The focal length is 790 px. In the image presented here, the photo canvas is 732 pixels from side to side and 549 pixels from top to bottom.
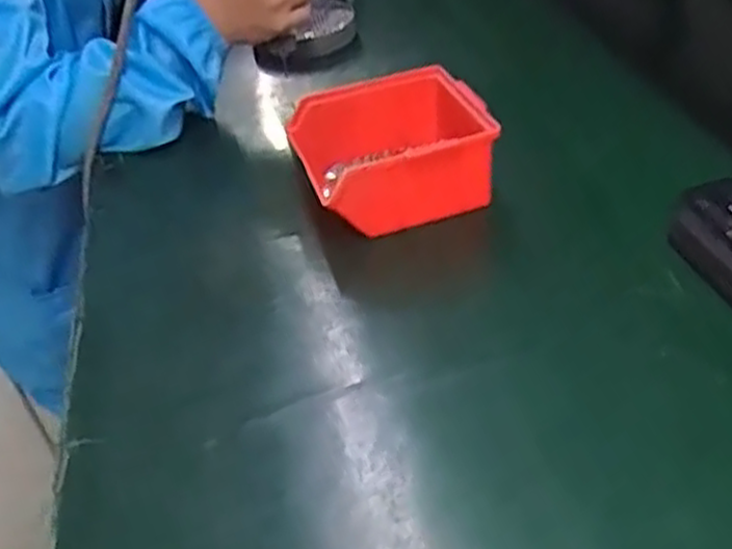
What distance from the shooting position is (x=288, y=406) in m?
0.456

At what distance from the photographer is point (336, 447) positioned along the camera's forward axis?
16.64 inches

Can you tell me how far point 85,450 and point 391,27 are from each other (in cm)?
55.8

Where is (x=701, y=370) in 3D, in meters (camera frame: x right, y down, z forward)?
(0.196, 0.056, 0.451)

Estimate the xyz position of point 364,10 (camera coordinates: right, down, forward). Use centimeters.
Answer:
(-0.1, -28.7, 85.8)

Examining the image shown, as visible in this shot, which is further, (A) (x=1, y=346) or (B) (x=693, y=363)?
(A) (x=1, y=346)

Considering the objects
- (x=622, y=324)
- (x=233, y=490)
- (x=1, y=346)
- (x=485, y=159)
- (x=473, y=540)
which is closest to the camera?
(x=473, y=540)

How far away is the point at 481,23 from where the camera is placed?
862 mm

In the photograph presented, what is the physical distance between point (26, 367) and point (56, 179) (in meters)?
0.433

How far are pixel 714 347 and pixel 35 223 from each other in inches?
24.17

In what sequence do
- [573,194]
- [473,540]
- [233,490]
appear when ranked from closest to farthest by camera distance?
[473,540]
[233,490]
[573,194]

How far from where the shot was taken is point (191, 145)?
27.94 inches

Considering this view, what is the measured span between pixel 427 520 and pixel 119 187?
1.517 ft

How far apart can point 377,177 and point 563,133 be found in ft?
0.812

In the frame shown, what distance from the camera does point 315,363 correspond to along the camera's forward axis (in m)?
0.477

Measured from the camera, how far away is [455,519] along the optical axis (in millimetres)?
382

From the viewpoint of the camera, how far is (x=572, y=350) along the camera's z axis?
0.460 meters

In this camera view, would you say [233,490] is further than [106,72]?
No

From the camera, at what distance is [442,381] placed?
44.6cm

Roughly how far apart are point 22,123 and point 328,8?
13.83 inches

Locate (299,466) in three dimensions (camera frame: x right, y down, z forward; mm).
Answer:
(-35, 103, 425)

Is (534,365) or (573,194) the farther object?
(573,194)

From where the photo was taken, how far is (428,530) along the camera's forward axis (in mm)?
378
